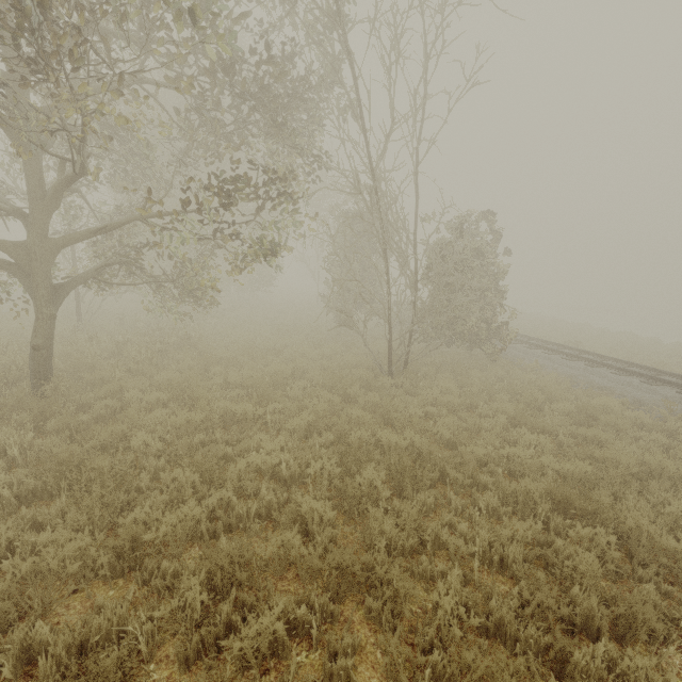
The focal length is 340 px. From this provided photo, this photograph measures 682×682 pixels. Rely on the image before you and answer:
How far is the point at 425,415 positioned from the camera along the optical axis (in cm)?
861

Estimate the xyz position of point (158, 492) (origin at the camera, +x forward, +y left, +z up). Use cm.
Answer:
(480, 257, -214)

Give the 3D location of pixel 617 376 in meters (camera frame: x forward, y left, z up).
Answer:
(11.86, -9.62, -1.24)

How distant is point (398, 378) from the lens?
10.4m

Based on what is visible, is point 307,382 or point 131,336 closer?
point 307,382

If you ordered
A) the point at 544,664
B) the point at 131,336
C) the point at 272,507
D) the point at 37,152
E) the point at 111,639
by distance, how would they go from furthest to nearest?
the point at 131,336, the point at 37,152, the point at 272,507, the point at 544,664, the point at 111,639

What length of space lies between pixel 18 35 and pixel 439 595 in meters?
7.37

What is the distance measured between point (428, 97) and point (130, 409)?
11324 mm

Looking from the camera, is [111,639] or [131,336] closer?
[111,639]

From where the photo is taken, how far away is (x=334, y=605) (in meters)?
3.38

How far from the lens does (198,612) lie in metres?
2.98

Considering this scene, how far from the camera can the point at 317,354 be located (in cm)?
1297

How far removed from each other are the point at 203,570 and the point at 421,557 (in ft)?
8.14

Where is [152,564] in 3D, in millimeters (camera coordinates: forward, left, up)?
(3729, 2057, -2441)

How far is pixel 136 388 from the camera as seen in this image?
7.99 metres

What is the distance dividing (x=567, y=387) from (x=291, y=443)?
9.87 metres

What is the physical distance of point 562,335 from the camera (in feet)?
79.1

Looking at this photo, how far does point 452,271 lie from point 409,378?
356cm

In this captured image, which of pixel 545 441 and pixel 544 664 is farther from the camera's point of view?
pixel 545 441

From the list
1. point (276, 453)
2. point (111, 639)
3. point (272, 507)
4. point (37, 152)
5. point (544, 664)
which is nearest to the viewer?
point (111, 639)

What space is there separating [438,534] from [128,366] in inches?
337

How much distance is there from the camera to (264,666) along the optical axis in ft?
10.00

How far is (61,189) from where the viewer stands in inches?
259
